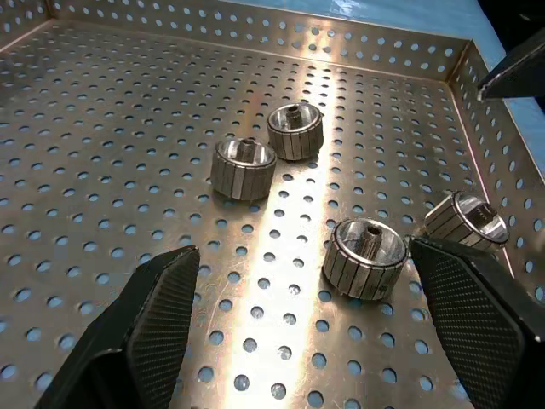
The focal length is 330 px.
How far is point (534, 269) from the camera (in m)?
0.16
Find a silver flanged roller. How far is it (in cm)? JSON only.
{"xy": [366, 256], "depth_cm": 14.4}
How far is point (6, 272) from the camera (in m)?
0.16
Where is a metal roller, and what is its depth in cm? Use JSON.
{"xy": [294, 123], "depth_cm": 21.0}
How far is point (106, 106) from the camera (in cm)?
24.8
